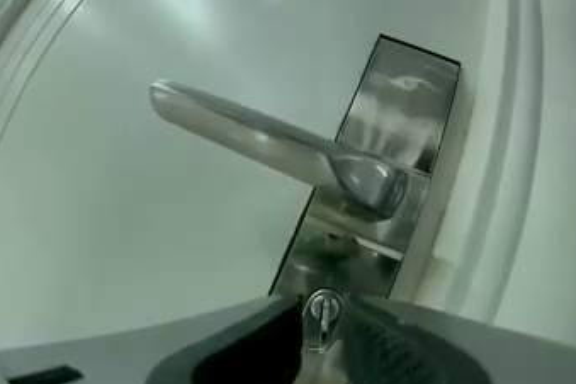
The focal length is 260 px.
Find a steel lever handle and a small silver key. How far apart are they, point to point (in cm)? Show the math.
Steel lever handle: at (271, 148), depth ≈ 10.6 cm
Small silver key: at (321, 320), depth ≈ 14.4 cm
Offset across the image ≈ 10.2 cm
Depth offset = 14.4 − 10.6 = 3.8 cm
Total distance = √(offset across the image² + depth offset²) = √(10.2² + 3.8²) = 10.9 cm
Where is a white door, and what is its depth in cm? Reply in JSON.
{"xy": [85, 184], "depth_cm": 18.2}
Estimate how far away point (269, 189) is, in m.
0.17
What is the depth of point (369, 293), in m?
0.14
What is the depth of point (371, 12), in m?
0.20
